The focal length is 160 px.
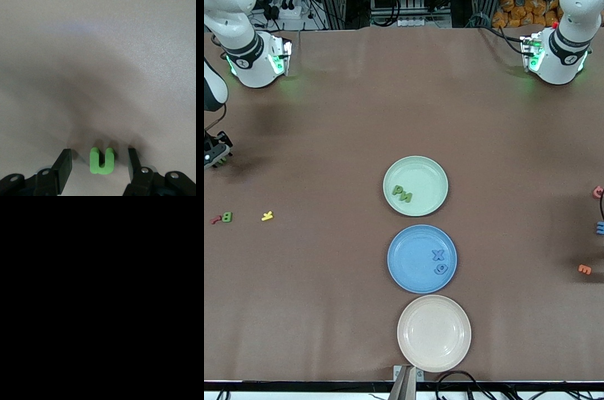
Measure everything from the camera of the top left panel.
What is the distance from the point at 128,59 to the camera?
13.3 centimetres

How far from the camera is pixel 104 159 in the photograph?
0.505 ft

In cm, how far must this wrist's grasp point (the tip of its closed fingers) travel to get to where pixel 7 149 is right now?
9.3

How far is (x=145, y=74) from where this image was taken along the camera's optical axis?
0.134 m

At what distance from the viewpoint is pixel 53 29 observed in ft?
0.445

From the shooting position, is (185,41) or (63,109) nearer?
(185,41)

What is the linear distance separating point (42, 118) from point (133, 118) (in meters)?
0.086

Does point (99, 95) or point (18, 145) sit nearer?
point (99, 95)

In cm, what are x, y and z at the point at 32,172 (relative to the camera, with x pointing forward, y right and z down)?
(16.7, -6.7, 7.7)

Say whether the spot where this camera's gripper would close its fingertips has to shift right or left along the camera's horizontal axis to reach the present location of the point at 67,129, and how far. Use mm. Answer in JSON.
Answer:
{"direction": "left", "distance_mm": 30}

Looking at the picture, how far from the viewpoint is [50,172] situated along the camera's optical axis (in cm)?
11.6

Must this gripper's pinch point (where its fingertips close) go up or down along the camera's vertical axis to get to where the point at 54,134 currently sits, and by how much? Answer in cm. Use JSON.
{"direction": "up", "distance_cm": 2.5}

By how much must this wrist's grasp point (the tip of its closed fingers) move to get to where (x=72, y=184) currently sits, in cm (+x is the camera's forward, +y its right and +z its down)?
(0.1, -2.8, 2.9)

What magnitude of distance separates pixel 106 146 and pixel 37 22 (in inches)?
4.93

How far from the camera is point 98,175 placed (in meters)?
0.159

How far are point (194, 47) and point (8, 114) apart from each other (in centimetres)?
17.9

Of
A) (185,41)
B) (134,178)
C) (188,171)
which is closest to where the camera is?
(134,178)

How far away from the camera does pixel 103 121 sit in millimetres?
147

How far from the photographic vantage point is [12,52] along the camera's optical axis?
14.4 cm

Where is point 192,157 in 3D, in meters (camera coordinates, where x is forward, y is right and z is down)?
(0.143, 0.090, 0.056)

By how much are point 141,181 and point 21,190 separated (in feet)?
0.258

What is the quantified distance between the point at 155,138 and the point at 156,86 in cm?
4.8

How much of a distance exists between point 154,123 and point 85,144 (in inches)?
2.71

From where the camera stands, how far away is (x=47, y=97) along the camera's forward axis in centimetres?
14.9

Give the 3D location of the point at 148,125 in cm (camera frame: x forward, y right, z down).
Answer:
(14.2, 4.6, 2.6)

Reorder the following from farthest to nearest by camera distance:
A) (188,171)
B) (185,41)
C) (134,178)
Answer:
1. (188,171)
2. (185,41)
3. (134,178)
